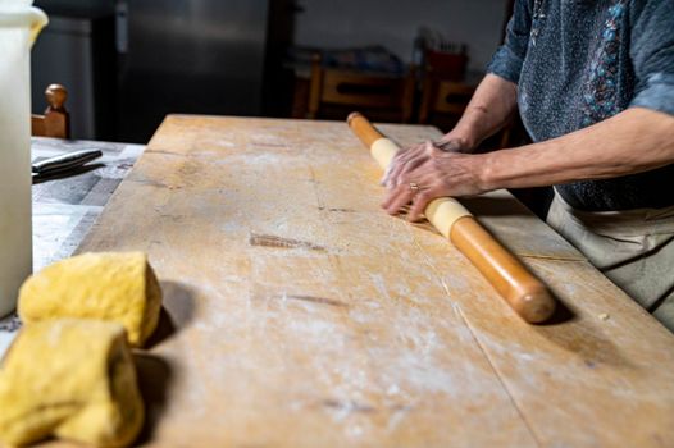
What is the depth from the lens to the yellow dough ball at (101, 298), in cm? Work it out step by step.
Edge pixels: (22, 284), (160, 314)
True size parallel to the image plane ≈ 15.7 cm
Apparent size = √((160 − 22)² + (314 − 284)²) = 141 px
Focal length ≈ 630 px
Depth = focal length × true size ÷ apparent size = 630 × 15.7 ÷ 141 = 70.1 cm
